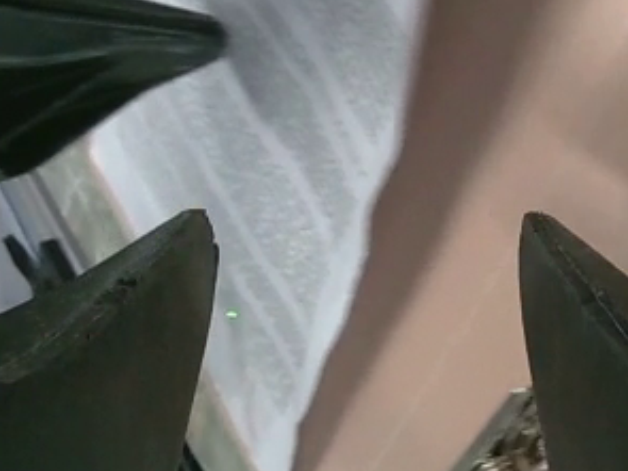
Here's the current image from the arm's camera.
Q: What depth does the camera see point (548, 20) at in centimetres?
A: 15.7 centimeters
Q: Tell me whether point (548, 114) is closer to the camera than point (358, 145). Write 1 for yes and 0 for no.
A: 1
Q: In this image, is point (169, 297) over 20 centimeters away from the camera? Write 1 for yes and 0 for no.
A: 0
